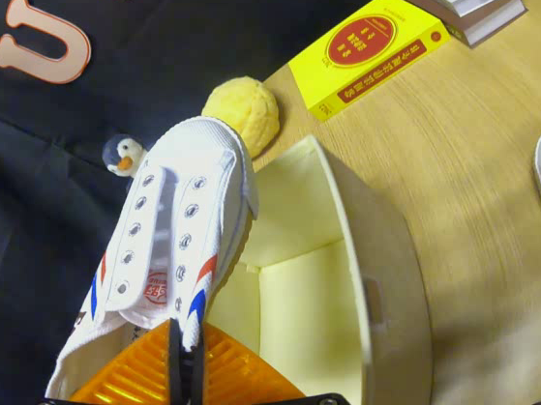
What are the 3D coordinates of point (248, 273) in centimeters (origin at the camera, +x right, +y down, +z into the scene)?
(-2.6, 10.7, 41.0)

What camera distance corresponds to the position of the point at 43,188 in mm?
935

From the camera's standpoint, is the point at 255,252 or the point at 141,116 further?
the point at 141,116

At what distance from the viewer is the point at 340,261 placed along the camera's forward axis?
14.16 inches

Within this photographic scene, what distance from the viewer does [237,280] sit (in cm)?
38.9

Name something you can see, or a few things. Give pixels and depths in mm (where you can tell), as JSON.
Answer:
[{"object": "open storage box", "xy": [387, 268], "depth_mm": 201}, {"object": "white shoe", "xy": [174, 229]}]

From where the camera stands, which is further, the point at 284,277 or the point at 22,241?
the point at 22,241

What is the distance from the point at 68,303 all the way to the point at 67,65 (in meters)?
0.917

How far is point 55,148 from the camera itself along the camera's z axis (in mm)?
961

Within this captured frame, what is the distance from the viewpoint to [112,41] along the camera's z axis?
660 mm

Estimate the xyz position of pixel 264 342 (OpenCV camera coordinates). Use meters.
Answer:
(0.003, 0.202, 0.368)

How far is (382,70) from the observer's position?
1.384 ft

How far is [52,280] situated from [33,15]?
0.988 meters

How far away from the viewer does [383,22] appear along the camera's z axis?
429mm

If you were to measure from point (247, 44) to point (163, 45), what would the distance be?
0.220 meters

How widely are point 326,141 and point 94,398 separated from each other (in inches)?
18.41

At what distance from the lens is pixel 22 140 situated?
0.873 metres

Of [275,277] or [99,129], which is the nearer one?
[275,277]
